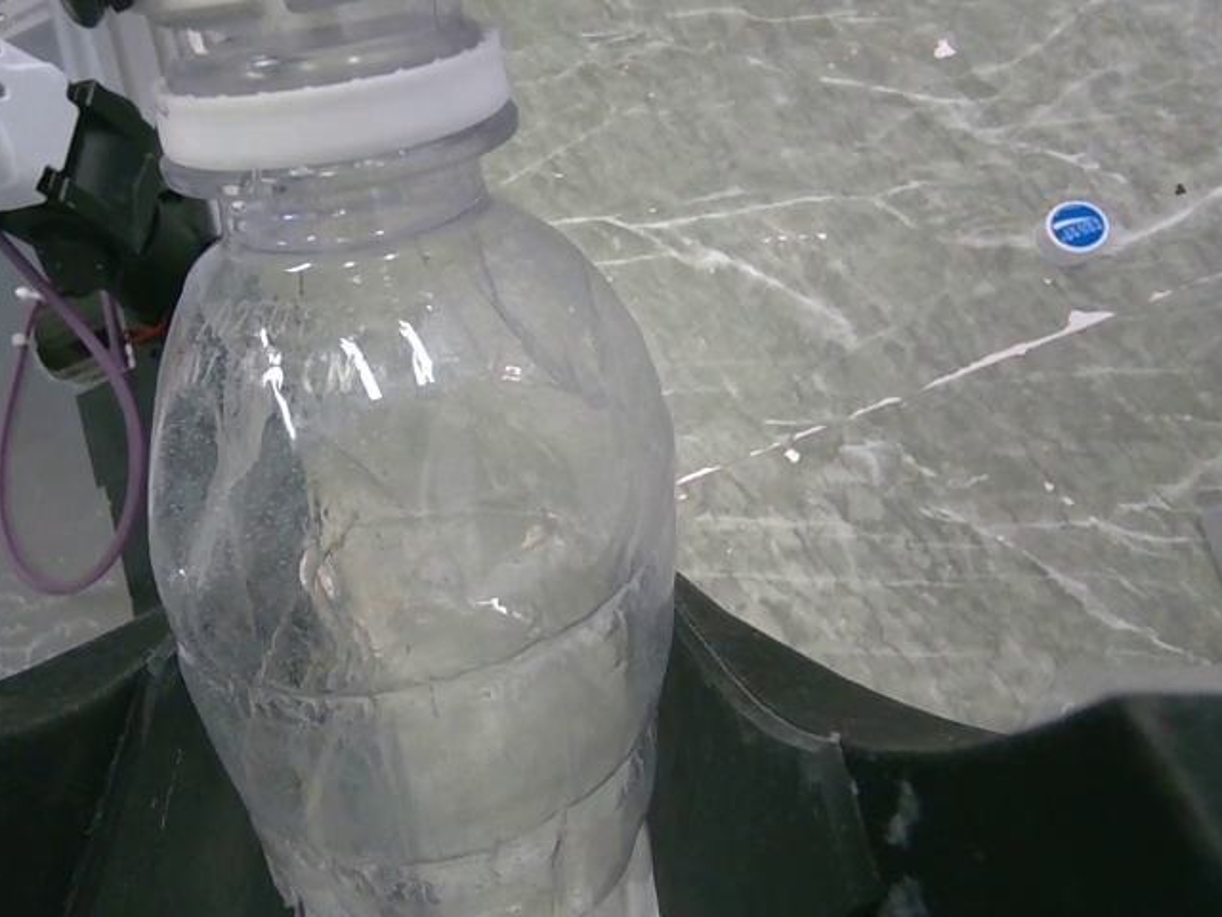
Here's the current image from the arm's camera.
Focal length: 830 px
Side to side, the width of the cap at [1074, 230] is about 36 millimeters.
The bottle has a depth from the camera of 75 millimeters.
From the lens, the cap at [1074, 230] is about 423 millimeters away.
